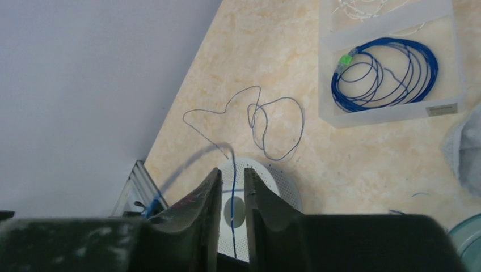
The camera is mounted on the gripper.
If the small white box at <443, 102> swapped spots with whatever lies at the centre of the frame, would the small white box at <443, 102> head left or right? left
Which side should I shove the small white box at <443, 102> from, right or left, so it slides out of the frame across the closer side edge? left
